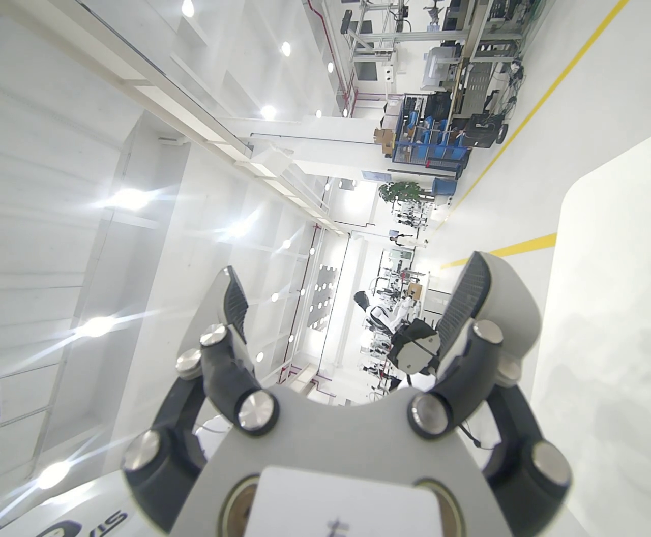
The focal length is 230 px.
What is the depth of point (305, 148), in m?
5.71
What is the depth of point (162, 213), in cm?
434.5
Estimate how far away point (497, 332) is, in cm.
7.1
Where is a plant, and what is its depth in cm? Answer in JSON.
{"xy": [401, 190], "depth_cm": 575.1}
